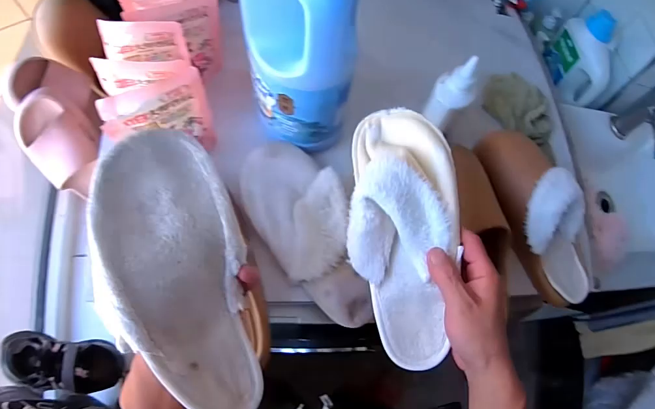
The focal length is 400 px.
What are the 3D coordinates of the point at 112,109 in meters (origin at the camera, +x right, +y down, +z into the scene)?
(-0.208, -0.102, 0.349)

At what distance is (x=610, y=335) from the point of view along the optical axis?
1.099 meters

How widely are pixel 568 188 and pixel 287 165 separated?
346mm

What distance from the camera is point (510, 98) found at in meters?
0.555

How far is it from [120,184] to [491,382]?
338 mm

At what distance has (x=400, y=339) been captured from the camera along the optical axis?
1.193 ft

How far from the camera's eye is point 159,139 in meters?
0.280

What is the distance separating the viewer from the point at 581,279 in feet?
1.514

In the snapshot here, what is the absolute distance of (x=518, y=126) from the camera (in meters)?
0.537

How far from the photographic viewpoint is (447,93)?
0.432 metres

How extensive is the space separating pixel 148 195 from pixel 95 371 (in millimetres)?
343

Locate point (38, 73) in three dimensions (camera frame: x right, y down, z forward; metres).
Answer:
(-0.407, -0.216, 0.454)

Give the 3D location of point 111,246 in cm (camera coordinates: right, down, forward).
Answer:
(-14.4, 2.5, 24.0)

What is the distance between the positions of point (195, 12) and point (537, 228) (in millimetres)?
463

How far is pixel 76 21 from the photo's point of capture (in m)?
0.507

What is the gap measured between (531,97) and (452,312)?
0.397 metres

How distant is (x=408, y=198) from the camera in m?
0.335
